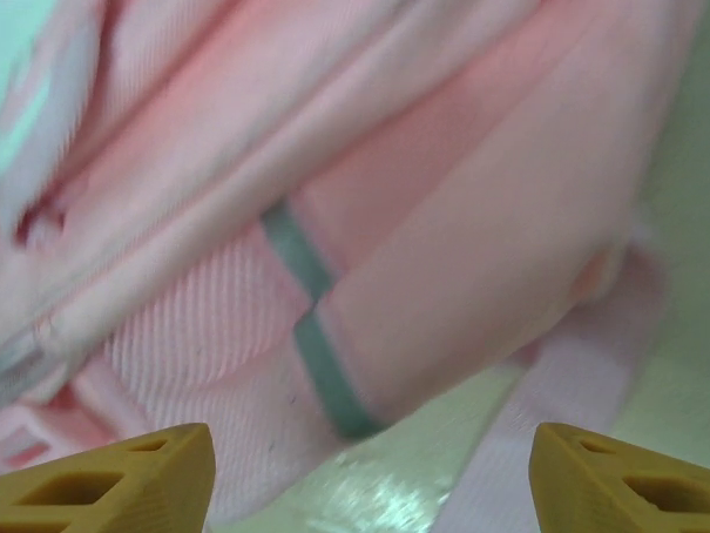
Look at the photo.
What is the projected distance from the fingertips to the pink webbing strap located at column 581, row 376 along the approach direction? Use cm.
approximately 3.5 cm
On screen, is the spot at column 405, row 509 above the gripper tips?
no
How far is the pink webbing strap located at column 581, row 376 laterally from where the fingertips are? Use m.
right: 0.057 m
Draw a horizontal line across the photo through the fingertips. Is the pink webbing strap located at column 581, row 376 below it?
no
